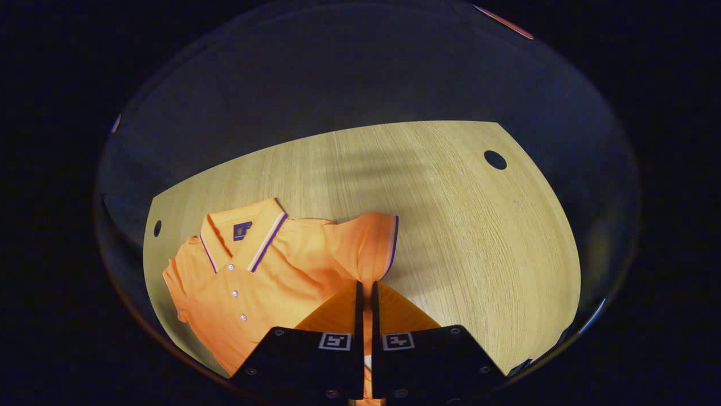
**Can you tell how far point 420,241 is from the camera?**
about 0.214 m

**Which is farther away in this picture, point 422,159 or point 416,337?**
point 422,159

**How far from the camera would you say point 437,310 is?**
about 0.165 m

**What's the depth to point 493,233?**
about 0.207 m

